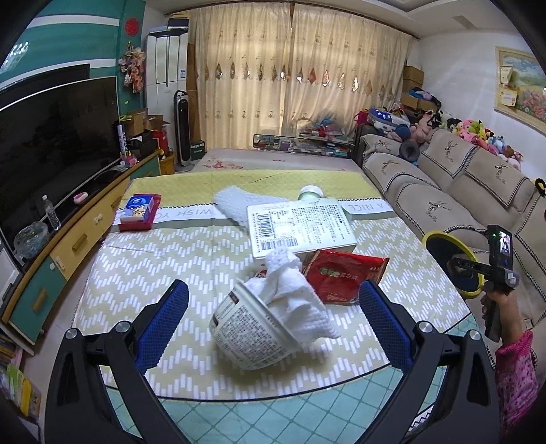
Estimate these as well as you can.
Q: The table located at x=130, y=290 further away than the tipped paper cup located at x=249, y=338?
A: Yes
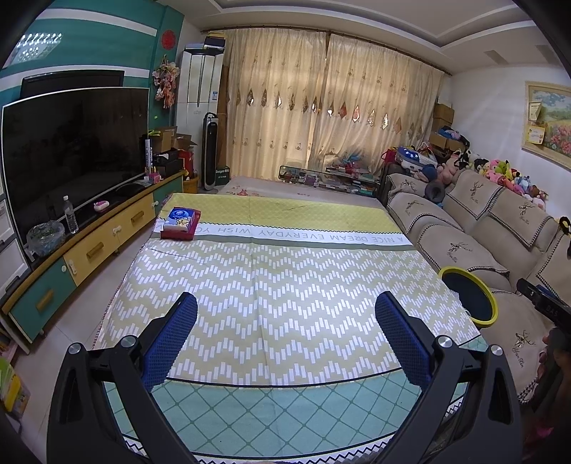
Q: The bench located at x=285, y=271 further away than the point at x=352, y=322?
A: Yes
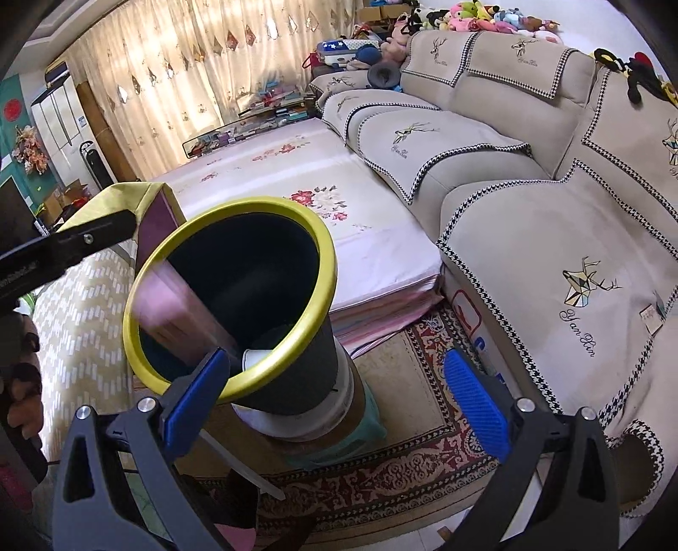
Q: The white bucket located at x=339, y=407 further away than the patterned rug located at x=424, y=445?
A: No
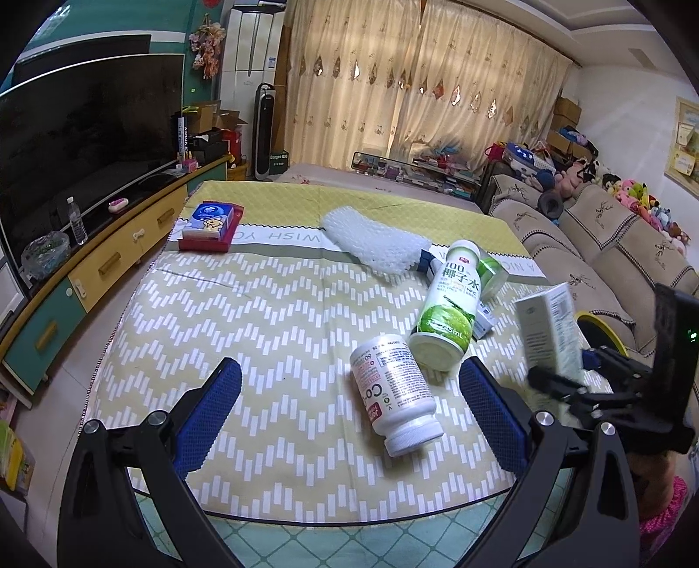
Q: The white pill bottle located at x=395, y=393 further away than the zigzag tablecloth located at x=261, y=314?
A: No
